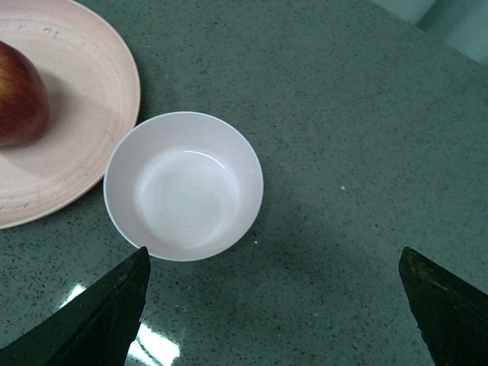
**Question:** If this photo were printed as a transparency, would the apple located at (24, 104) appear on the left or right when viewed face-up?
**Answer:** left

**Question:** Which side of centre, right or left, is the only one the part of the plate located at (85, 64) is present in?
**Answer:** left

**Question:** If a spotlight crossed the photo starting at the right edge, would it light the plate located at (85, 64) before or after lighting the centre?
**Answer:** after

